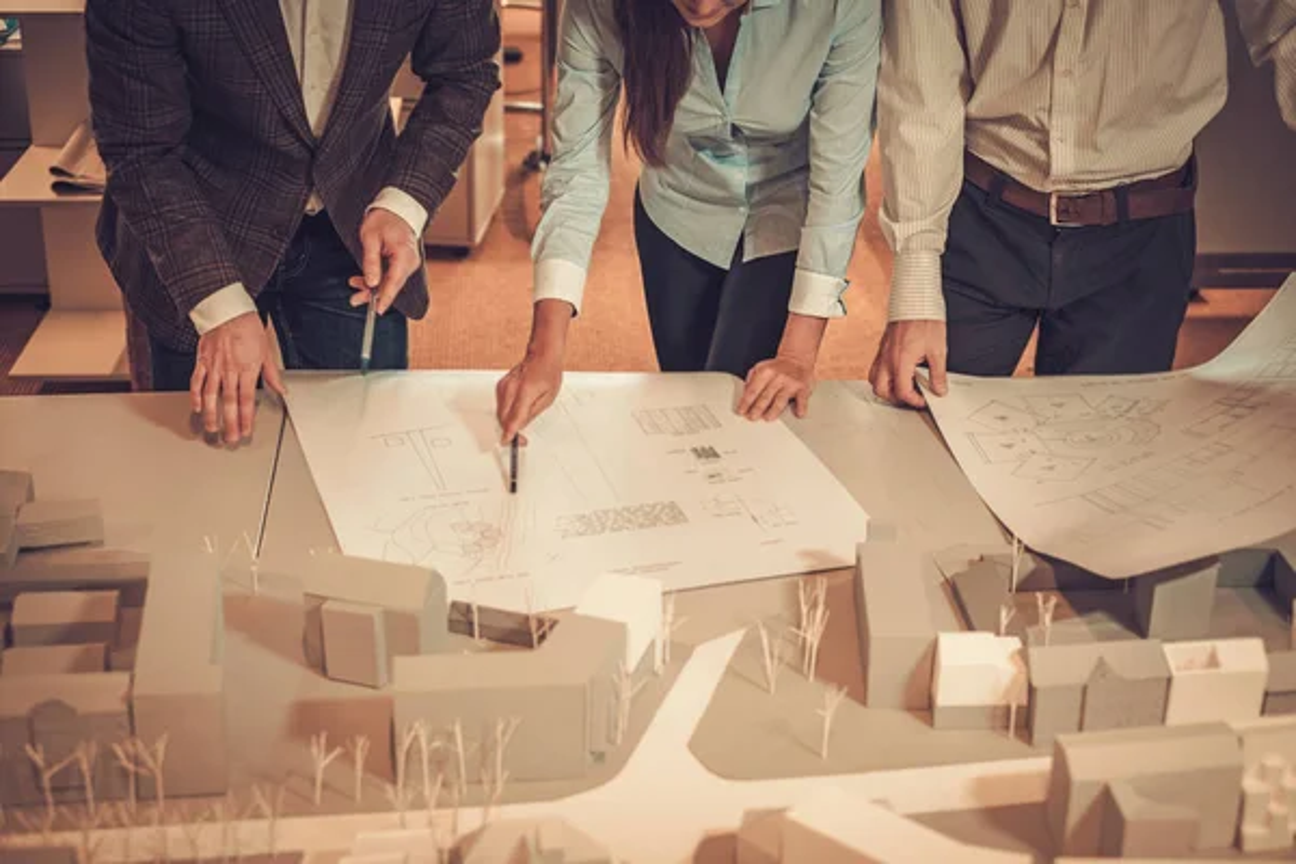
which is nearer, the site plan sketch located at (569, 484) or the cardboard model building located at (525, 696)
Answer in a sentence.
It looks like the cardboard model building is nearer.

Before I pick it up, is the grey model block located at (184, 675) wider than 7.6 cm?
yes

What distance separates the brown leather belt located at (1091, 201) from the camera in cm? A rough figure will do. Answer in a sentence.
That's 353 cm.

